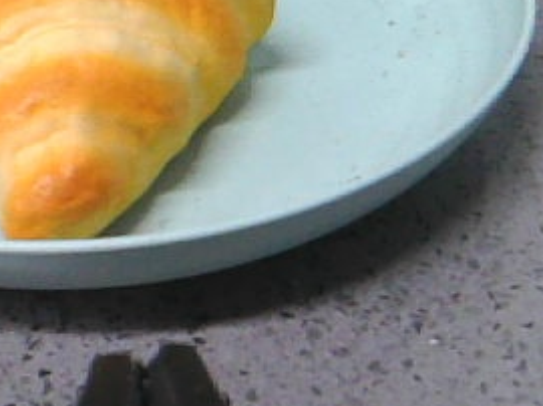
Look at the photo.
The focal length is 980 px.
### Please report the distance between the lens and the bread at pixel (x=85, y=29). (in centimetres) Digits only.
19

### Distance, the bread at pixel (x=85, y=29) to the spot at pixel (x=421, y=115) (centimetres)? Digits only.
8

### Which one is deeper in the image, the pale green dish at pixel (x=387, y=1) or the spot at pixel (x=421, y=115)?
pale green dish at pixel (x=387, y=1)

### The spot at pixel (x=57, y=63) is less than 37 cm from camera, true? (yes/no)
yes

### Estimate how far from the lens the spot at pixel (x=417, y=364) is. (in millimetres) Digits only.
179

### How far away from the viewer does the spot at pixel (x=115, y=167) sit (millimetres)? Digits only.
183

